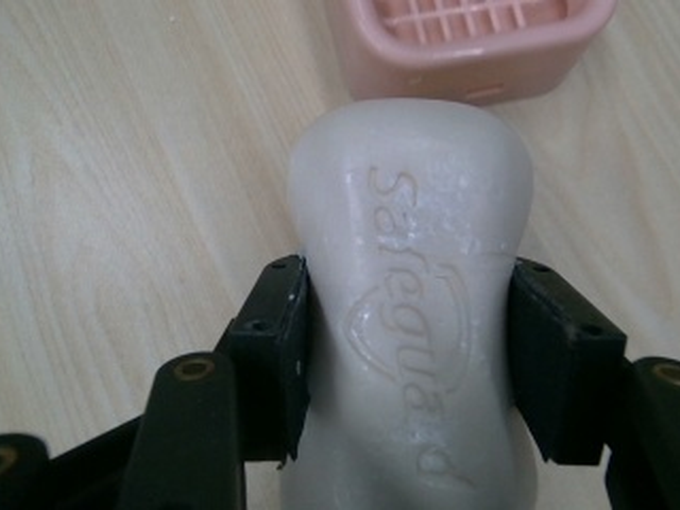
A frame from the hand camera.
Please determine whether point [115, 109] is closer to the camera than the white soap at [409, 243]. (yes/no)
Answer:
No
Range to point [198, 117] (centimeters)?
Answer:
Approximately 16.1 cm.
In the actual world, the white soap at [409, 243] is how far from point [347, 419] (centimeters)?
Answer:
Estimated: 3.0 cm.
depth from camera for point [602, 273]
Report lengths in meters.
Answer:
Depth: 0.159 m.
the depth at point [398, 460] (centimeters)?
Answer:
The camera is 7.0 cm from point [398, 460].
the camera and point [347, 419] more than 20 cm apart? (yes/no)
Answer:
No
